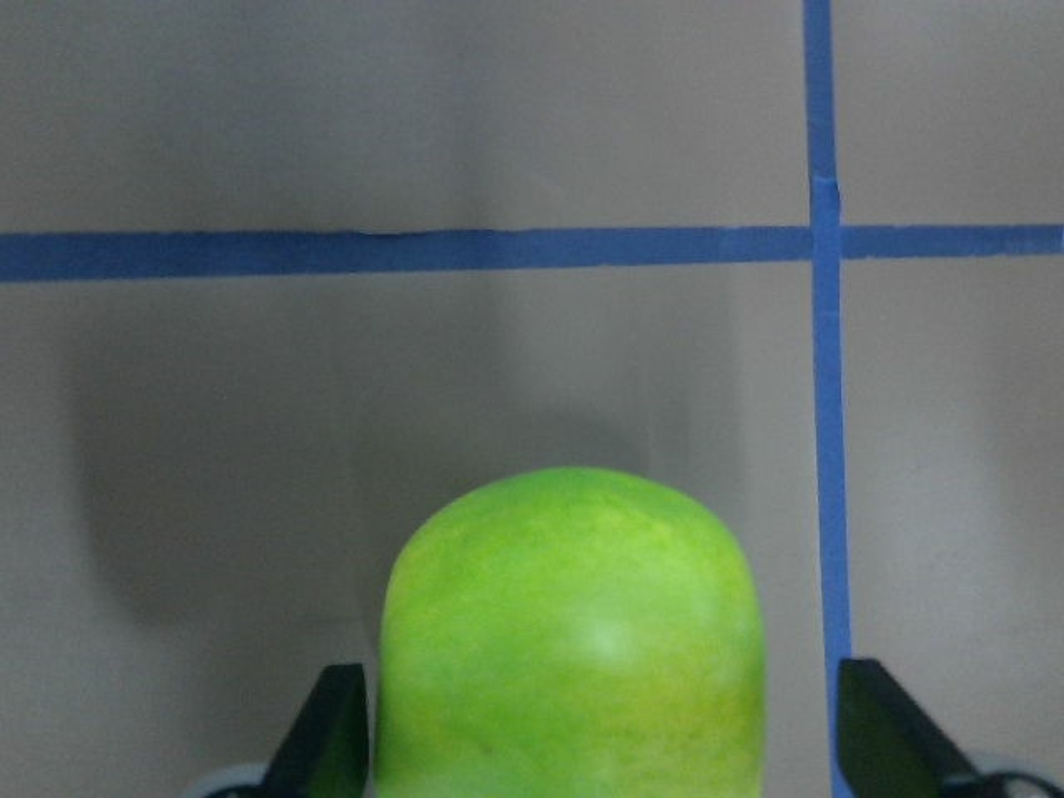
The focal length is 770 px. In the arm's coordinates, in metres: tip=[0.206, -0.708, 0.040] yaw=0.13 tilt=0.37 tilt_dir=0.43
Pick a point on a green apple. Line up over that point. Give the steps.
Green apple: pixel (574, 635)
Going straight down, the gripper lands at: (596, 678)
Offset right in the image: about -0.012 m
Offset up in the image: about 0.016 m
Image right, in the arm's axes = (cos(yaw), sin(yaw)) = (cos(0.13), sin(0.13)) = (0.992, 0.130)
Image up, in the arm's axes = (-sin(yaw), cos(yaw)) = (-0.130, 0.992)
Move = offset right * image right + offset up * image up = -0.012 * (0.992, 0.130) + 0.016 * (-0.130, 0.992) = (-0.014, 0.014) m
Target = tip + move = (0.206, -0.708) + (-0.014, 0.014) = (0.192, -0.694) m
Distance to move = sqrt((-0.014)^2 + 0.014^2) = 0.01980 m
Lined up already (within 0.02 m)? 0.01980 < 0.02, so yes
